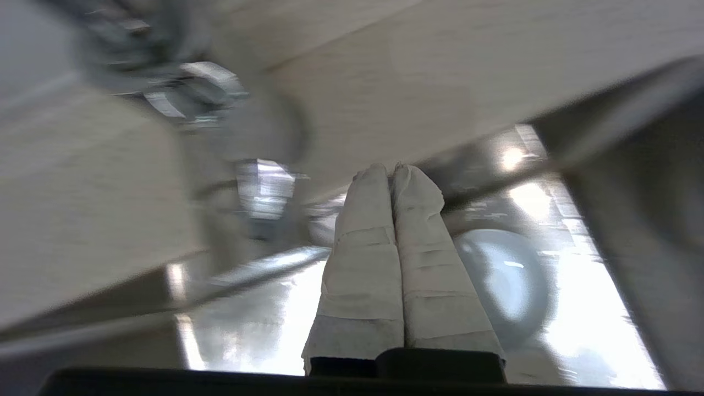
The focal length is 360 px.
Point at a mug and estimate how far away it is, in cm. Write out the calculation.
Pixel: (506, 275)
Edges: (487, 229), (535, 332)
Size in the image = √((535 - 487)² + (332 - 229)²) = 114 px
Real size ≈ 11.4 cm
Distance = focal length · real size / size in the image = 360 · 11.4 / 114 = 36.0 cm
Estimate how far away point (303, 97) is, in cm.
22.6
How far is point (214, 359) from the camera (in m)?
0.413
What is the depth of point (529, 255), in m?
0.364
